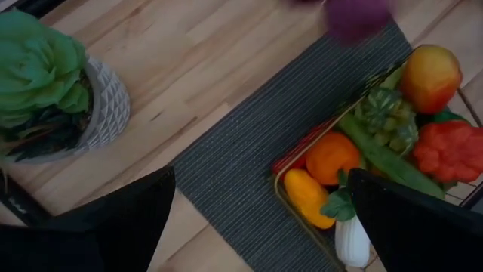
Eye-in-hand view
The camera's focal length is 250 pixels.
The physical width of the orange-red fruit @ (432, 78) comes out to 6.6 cm.
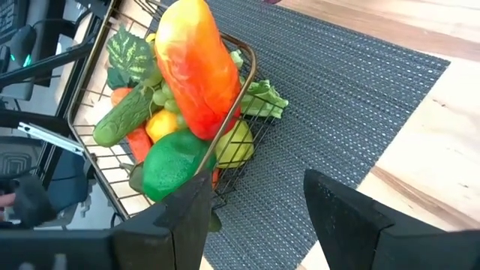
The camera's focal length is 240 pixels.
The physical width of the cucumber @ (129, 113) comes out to 3.1 cm.
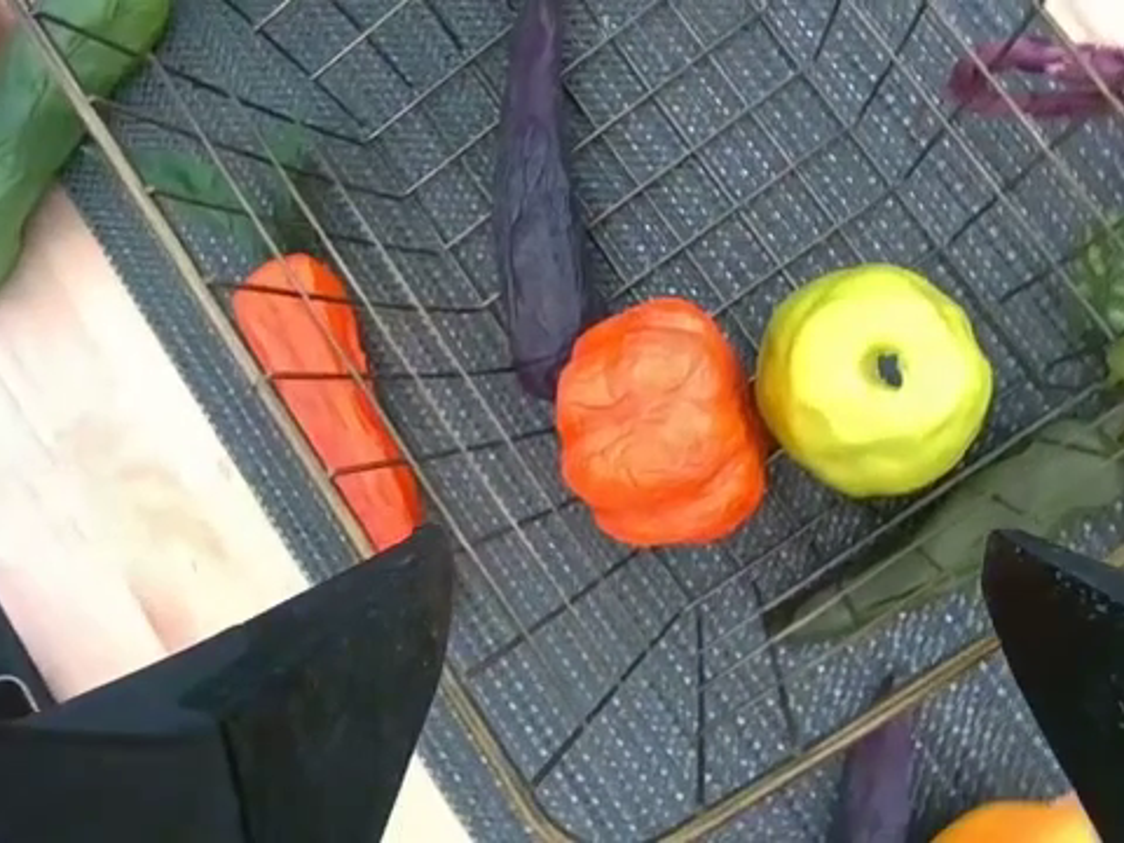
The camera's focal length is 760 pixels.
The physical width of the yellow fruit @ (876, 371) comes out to 7.0 cm.
